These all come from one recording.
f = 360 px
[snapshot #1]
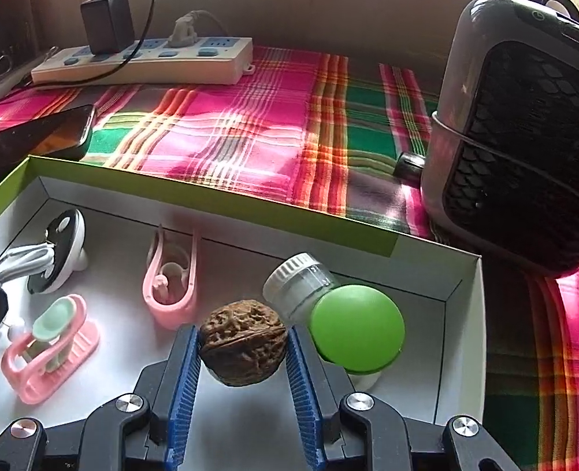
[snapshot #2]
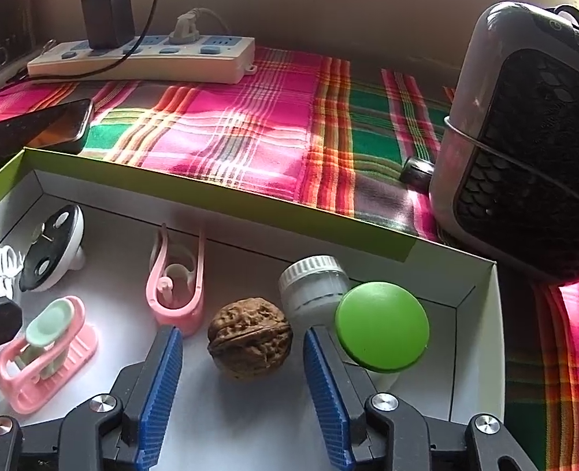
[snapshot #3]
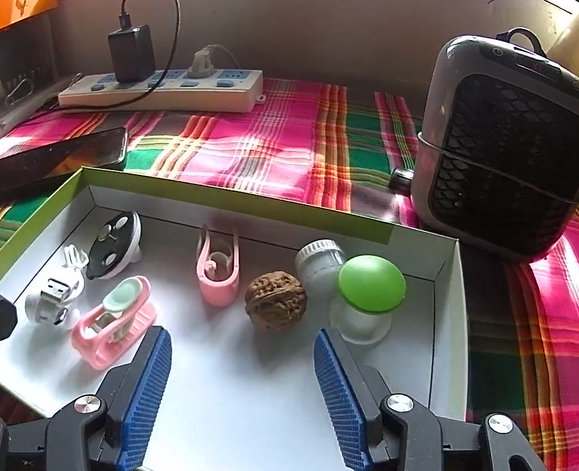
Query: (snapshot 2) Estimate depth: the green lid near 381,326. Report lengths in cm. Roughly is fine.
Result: about 11 centimeters
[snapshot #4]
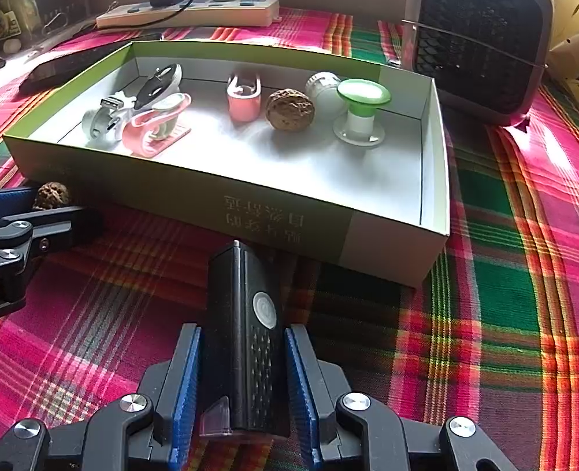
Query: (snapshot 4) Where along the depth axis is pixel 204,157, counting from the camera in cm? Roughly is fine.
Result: about 20 centimeters
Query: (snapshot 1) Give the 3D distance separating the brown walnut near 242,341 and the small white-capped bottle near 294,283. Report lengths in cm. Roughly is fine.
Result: about 3 centimeters
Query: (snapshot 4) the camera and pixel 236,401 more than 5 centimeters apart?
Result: yes
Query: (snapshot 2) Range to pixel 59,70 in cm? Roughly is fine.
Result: about 29 centimeters
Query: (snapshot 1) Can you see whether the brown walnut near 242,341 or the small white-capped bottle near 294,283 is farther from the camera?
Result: the small white-capped bottle
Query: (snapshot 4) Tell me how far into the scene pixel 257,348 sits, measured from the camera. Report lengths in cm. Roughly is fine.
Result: about 10 centimeters
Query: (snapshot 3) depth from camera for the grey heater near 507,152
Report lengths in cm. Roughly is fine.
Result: about 17 centimeters
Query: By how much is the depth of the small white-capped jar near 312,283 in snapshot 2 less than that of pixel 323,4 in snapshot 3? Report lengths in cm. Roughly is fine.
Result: 28 centimeters
